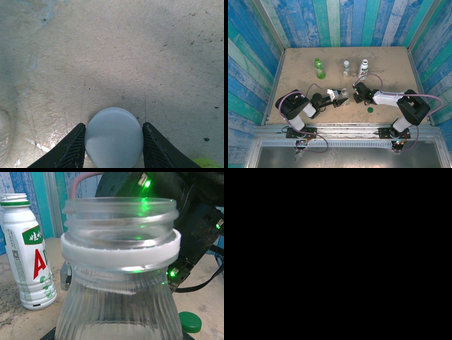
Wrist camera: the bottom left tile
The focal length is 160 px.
Question: How long is the uncapped white labelled bottle at (28, 260) please?
Answer: About 19.7 cm.

